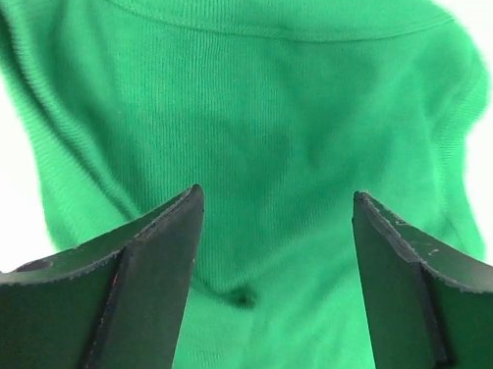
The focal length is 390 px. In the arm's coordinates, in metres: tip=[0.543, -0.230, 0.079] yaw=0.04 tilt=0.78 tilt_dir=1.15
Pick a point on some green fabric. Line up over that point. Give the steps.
Green fabric: at (127, 121)
Going straight down, the gripper lands at: (254, 179)
Gap right in the picture ~ -0.052 m
Gap up in the picture ~ 0.027 m
Picture right, in the arm's axes = (cos(yaw), sin(yaw)) = (cos(0.04), sin(0.04)) = (0.999, 0.040)
Picture up, in the arm's axes = (-sin(yaw), cos(yaw)) = (-0.040, 0.999)
Move = gap right * picture right + gap up * picture up = -0.052 * (0.999, 0.040) + 0.027 * (-0.040, 0.999) = (-0.053, 0.025) m
Target = tip + move = (0.543, -0.230) + (-0.053, 0.025) = (0.490, -0.205) m
Distance to move = sqrt((-0.053)**2 + 0.025**2) = 0.059 m
Already lined up (within 0.02 m)? 0.059 >= 0.02, so no
